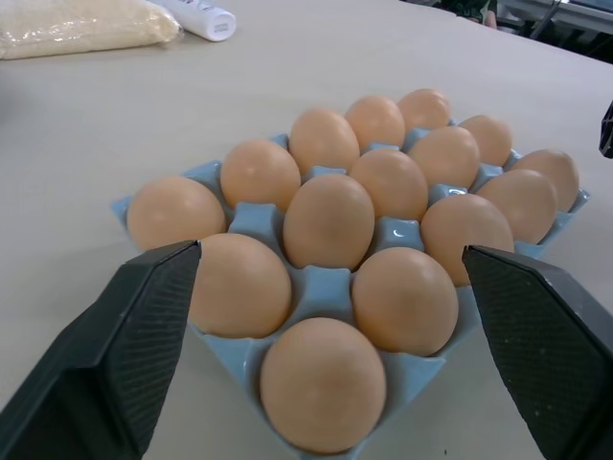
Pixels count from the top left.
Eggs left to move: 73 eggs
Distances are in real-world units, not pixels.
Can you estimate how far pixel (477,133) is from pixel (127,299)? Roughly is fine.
23 cm
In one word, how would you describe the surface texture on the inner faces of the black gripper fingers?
Ridged
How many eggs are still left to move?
73 eggs
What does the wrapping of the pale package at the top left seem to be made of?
It seems to be made of clear, shiny plastic.
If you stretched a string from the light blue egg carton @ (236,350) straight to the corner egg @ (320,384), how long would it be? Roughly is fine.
3 cm
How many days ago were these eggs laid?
I can't tell from the photo when the eggs were laid.
